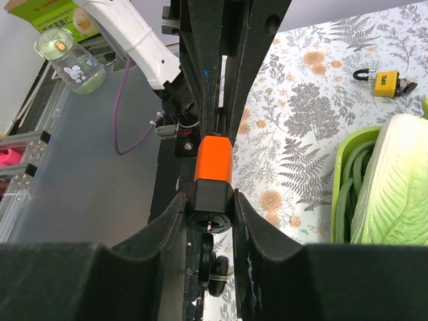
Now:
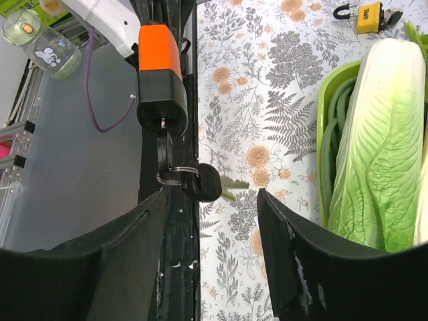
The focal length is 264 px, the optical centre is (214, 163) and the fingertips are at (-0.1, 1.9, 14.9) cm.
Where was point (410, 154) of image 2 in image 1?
[424, 230]
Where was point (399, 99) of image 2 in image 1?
[416, 175]
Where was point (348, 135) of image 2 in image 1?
[366, 201]
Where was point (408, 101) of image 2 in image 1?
[425, 178]
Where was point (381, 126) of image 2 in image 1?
[398, 199]
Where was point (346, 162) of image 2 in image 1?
[363, 228]
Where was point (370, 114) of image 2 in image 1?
[388, 185]
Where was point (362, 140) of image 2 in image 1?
[379, 210]
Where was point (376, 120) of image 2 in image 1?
[393, 192]
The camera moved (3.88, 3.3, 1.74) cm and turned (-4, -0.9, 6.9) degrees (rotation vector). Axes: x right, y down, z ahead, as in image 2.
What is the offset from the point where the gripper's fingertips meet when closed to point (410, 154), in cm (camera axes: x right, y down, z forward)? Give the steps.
Match in image 1: (424, 230)
Lens distortion: small
Corrected for the turn = (424, 230) rotated by (4, 0.9, -6.9) degrees = (434, 186)
Parallax in y = 186 - 154 = 32 px
Pixels from centre = 186 - 163 = 23 px
Depth = (focal length × move down - pixels from centre × move ahead) / parallax = (264 × 3.3 - 23 × 1.74) / 32 = (871.2 - 40.02) / 32 = 831.18 / 32 = 26.0 cm
Right of the camera ≈ 19.7 cm
Down from the camera ≈ -0.9 cm
From the fingertips = (right, down, depth) - fingertips = (19.7, -0.9, 26.0) - (-0.1, 1.9, 14.9) = (19.8, -2.8, 11.1) cm
Is that point where the fingertips would close? no
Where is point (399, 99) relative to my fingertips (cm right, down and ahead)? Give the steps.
Match in image 1: (416, 175)
Lens distortion: small
Corrected for the turn = (416, 175) rotated by (4, 0.9, -6.9) degrees = (422, 132)
Parallax in y = 132 - 99 = 33 px
Pixels from centre = 132 - 163 = -31 px
Depth = (focal length × move down - pixels from centre × move ahead) / parallax = (264 × 3.3 - (-31) × 1.74) / 33 = (871.2 - (-53.94)) / 33 = 925.14 / 33 = 28.0 cm
Right of the camera ≈ 20.0 cm
Down from the camera ≈ -6.9 cm
From the fingertips = (right, down, depth) - fingertips = (20.0, -6.9, 28.0) - (-0.1, 1.9, 14.9) = (20.1, -8.8, 13.1) cm
Is that point where the fingertips would close? no
